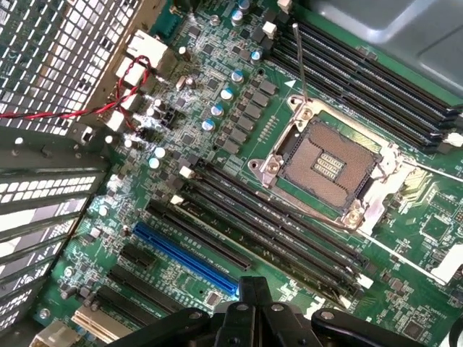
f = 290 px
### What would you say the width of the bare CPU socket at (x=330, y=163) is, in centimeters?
About 5.8cm

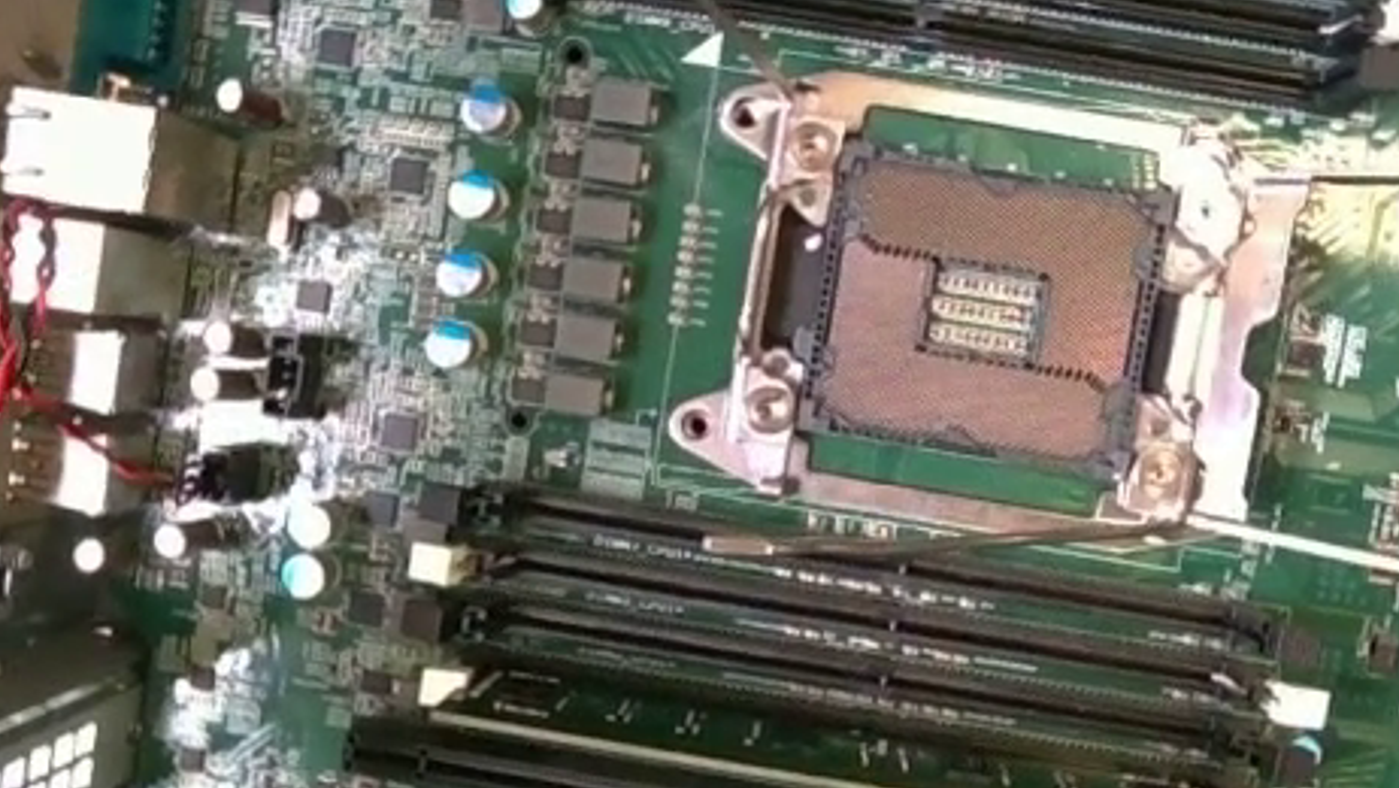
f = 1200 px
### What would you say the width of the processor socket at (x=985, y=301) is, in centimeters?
About 5.7cm

